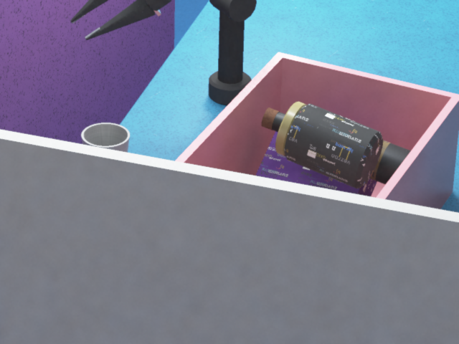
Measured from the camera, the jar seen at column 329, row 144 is 282cm away.
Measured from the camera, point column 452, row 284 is 233cm away.
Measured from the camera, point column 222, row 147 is 292cm away.
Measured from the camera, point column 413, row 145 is 304cm away.
